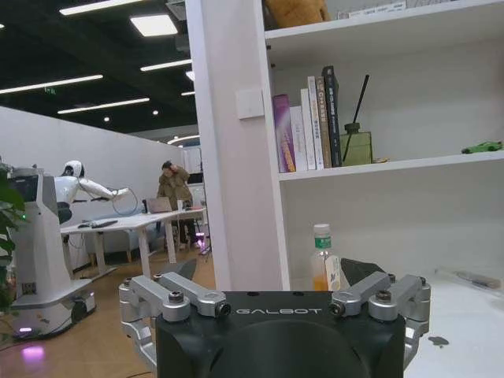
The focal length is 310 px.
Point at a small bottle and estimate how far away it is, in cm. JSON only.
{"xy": [326, 277], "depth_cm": 76.4}
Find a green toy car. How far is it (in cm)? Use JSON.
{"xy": [487, 146], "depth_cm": 73.5}
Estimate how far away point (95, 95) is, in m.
6.806
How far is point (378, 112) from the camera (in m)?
0.945
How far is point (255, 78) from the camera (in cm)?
99.6
